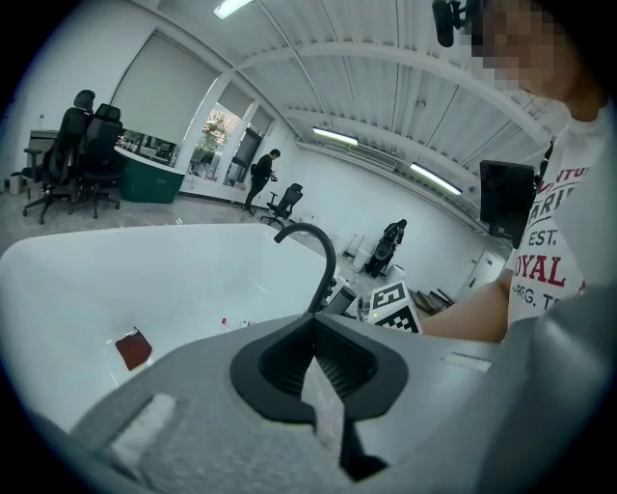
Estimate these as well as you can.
Give me the range from the camera to the point at (291, 131). 3.84 metres
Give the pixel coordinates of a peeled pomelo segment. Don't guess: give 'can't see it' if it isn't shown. can't see it
I'd like the distance from the camera to the person standing near (262, 173). Don't guess: give 'can't see it' if it isn't shown. 3.11 metres
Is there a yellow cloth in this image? no
